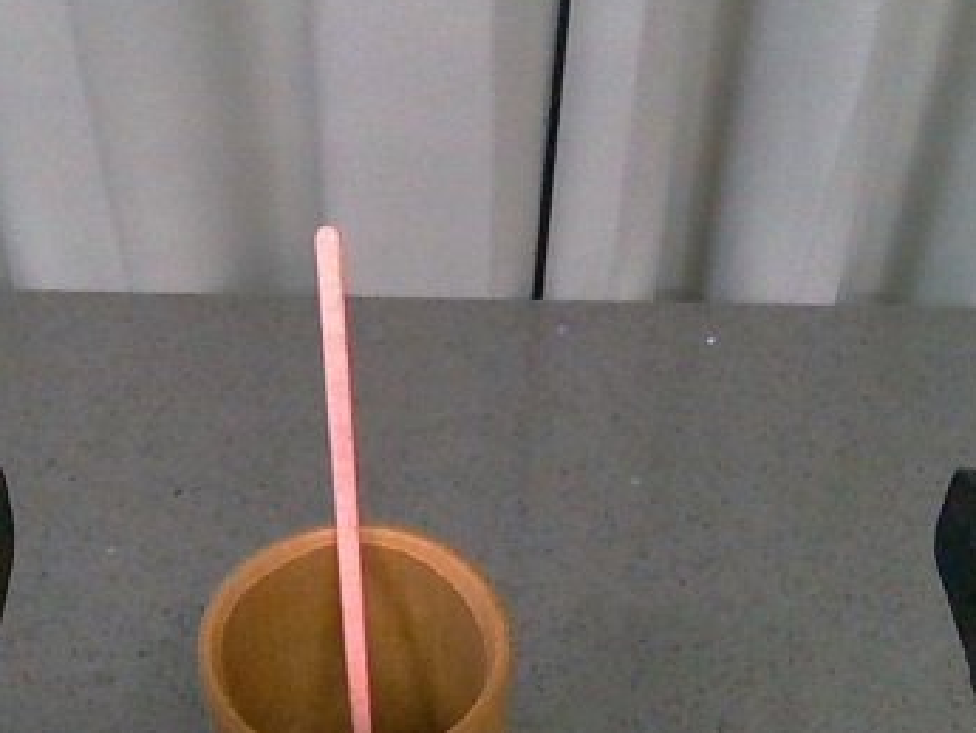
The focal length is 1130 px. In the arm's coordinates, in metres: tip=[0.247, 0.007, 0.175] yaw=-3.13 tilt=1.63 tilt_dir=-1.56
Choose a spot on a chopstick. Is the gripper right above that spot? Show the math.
Chopstick: pixel (343, 488)
Where the gripper would land: below the picture
Gap right in the picture ≈ -0.017 m
Gap up in the picture ≈ 0.167 m
Picture right, in the arm's axes = (cos(yaw), sin(yaw)) = (cos(-3.13), sin(-3.13)) = (-1.000, -0.012)
Picture up, in the arm's axes = (-sin(yaw), cos(yaw)) = (0.012, -1.000)
Move = gap right × picture right + gap up × picture up = -0.017 × (-1.000, -0.012) + 0.167 × (0.012, -1.000) = (0.019, -0.167) m
New position = tip + move = (0.247, 0.007) + (0.019, -0.167) = (0.266, -0.160) m
Distance to move = √(0.019² + (-0.167)²) = 0.168 m
Lined up (within 0.02 m)? 0.168 ≥ 0.02, so no
